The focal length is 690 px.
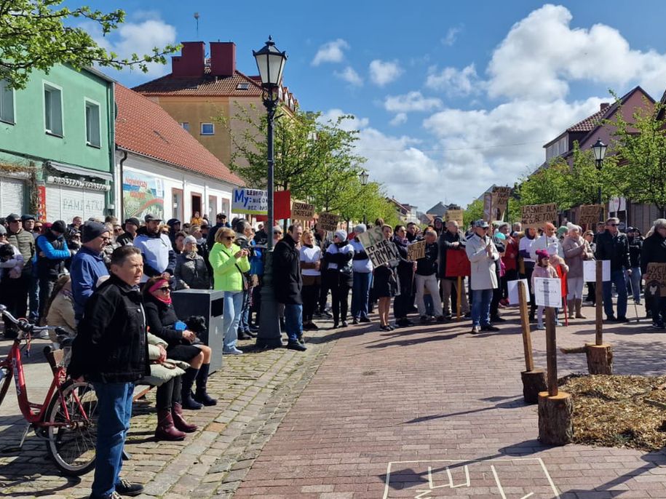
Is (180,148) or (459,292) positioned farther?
(180,148)

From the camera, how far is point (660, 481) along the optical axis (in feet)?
15.0

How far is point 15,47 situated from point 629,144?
848 inches

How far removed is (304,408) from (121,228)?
21.7 feet

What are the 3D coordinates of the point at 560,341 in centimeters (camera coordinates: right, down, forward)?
(348, 141, 1044)

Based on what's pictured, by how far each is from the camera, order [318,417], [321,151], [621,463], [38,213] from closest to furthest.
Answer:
[621,463], [318,417], [38,213], [321,151]

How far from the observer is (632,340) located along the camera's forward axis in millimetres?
10541

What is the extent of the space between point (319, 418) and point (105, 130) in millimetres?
19479

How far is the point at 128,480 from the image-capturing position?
4.95m

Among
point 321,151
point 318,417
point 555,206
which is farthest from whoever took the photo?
point 321,151

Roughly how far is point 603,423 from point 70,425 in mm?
4312

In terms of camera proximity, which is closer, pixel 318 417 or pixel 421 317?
pixel 318 417

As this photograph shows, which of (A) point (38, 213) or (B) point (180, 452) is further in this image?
(A) point (38, 213)

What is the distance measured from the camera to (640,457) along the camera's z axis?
16.7 ft

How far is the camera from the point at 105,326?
14.3ft

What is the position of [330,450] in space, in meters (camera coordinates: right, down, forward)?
(-0.02, 1.63, 5.56)

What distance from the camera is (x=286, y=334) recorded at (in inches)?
484

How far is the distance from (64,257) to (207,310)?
464 centimetres

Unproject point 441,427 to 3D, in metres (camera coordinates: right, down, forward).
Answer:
(0.96, 1.57, 6.04)

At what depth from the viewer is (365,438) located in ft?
19.1

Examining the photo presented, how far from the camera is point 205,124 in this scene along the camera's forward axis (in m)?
51.7

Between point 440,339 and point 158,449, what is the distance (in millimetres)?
6382

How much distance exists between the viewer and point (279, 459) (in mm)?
5426
